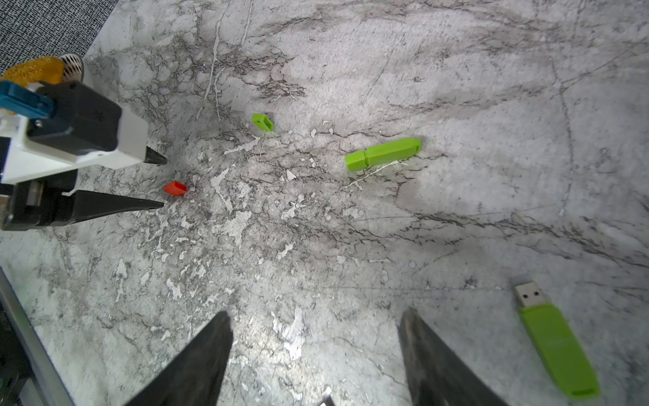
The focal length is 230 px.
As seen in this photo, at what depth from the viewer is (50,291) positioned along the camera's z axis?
30.2 centimetres

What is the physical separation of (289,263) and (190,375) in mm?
142

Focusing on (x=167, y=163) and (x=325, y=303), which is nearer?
(x=325, y=303)

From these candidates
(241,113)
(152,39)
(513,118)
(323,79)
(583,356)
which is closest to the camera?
(583,356)

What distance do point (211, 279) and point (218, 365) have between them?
6.33 inches

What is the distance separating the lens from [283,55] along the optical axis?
28.9 centimetres

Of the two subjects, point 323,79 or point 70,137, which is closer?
point 70,137

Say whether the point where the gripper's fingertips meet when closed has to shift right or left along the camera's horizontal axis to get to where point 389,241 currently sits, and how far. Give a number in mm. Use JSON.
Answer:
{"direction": "right", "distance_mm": 59}

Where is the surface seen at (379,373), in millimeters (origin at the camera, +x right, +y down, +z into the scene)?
(45, 118, 163)

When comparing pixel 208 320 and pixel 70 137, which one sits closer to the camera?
pixel 70 137

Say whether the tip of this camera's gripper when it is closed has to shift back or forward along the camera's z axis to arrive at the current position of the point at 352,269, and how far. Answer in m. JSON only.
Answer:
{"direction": "forward", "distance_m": 0.094}

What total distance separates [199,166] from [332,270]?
0.205 metres

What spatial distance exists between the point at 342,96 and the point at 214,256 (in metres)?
0.207

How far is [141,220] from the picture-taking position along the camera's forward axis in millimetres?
286

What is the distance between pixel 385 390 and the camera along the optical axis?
6.27 inches

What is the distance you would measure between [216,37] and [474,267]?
1.406ft

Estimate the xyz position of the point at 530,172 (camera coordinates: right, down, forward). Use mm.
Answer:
(159, -17, 168)

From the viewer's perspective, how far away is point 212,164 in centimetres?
27.5

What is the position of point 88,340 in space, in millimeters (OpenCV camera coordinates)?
(-259, 152, 256)

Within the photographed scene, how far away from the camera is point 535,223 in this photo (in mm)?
159

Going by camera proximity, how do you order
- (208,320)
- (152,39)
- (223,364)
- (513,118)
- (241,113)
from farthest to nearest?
(152,39), (241,113), (208,320), (513,118), (223,364)

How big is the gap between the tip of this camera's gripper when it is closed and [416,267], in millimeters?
110

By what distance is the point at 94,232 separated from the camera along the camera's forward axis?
30.9cm

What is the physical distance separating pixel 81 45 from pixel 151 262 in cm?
53.9

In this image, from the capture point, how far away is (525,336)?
14.4 cm

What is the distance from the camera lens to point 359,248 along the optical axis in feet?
0.631

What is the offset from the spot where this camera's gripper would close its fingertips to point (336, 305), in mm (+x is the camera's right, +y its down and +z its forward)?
(16, 32, 90)
